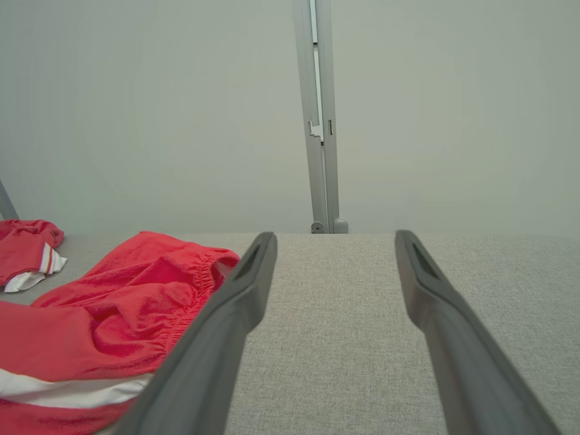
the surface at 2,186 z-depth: 0.91 m
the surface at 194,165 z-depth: 0.71 m
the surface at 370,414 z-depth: 0.21 m
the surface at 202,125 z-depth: 0.67 m
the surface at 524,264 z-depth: 0.34 m
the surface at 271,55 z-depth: 0.57 m
